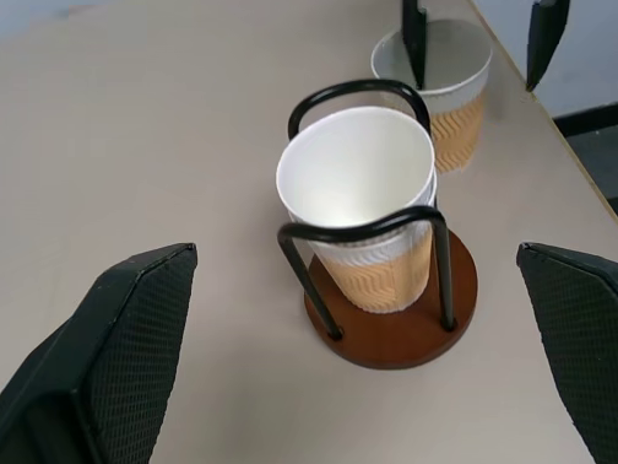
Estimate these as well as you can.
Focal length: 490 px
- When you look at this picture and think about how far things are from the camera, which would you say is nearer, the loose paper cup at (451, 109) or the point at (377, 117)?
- The point at (377, 117).
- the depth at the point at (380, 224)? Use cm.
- 19.1 cm.
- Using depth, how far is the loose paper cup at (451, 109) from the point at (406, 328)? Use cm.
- 13.1 cm.
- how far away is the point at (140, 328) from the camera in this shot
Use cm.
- 7.4 cm.
